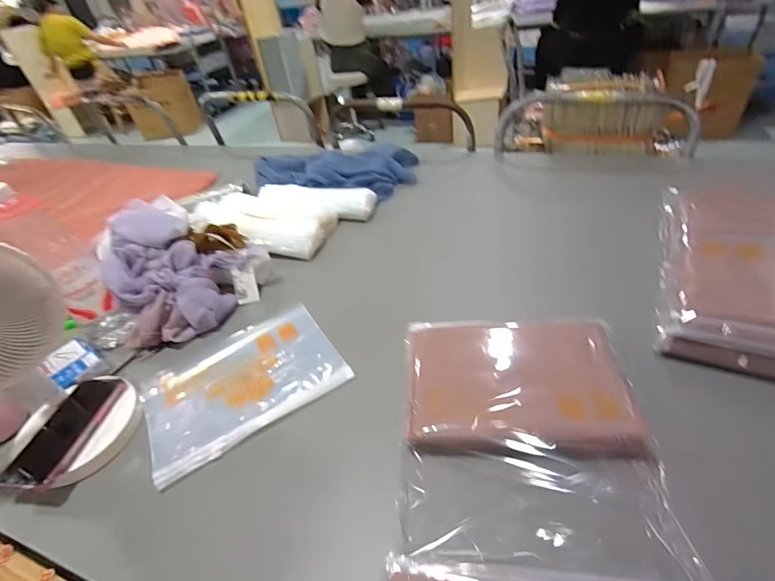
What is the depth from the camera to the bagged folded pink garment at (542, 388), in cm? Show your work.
Edge pixels: (407, 424), (645, 424)
Actual size across the line of sight ≈ 32.8 cm
Size in pixels = 645 − 407 = 238 px
Focal length ≈ 400 px
Distance = focal length × actual size / size in pixels = 400 × 32.8 / 238 = 55.1 cm
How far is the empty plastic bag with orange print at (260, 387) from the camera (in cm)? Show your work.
Edge pixels: (151, 476), (347, 363)
Actual size across the line of sight ≈ 36.0 cm
Size in pixels = √((347 − 151)² + (476 − 363)²) = 226 px
Distance = focal length × actual size / size in pixels = 400 × 36.0 / 226 = 63.7 cm
